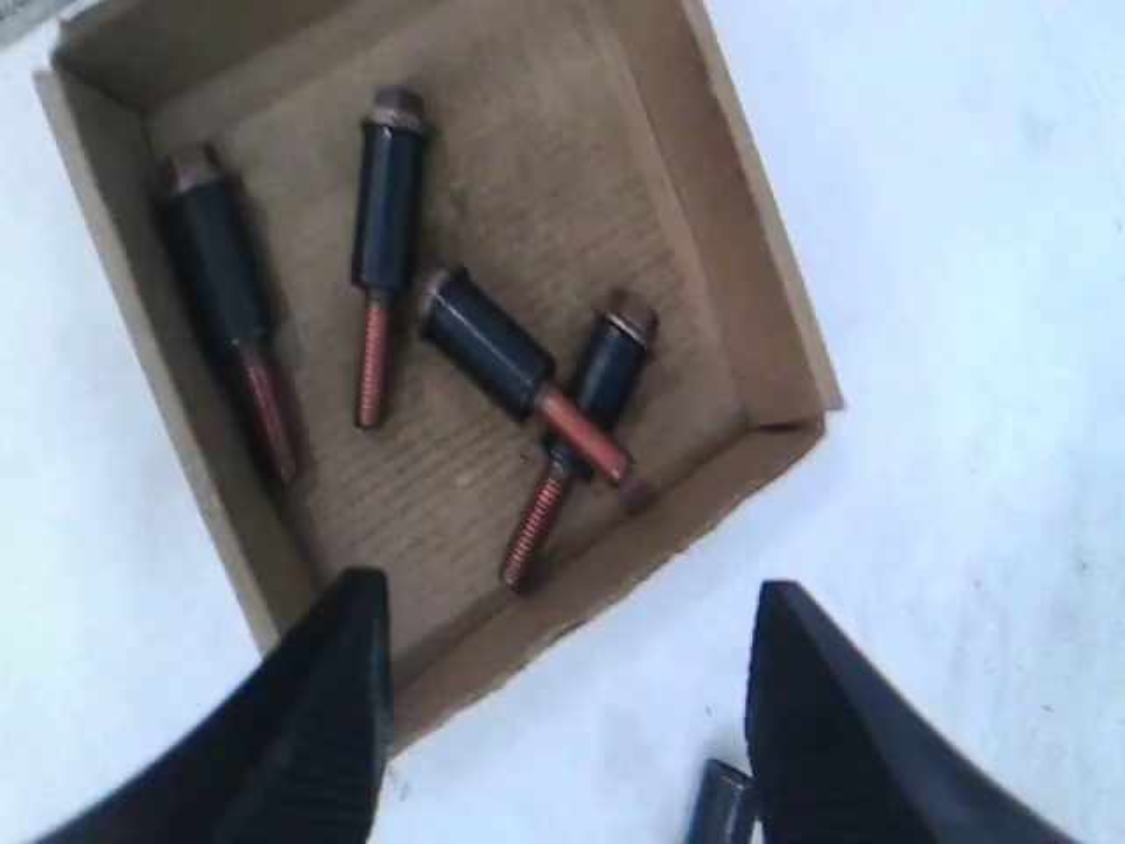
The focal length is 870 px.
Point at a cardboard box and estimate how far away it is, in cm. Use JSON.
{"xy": [595, 166], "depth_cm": 25.8}
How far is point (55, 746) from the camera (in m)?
0.23
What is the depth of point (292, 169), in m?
0.25
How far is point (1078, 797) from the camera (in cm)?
28.3
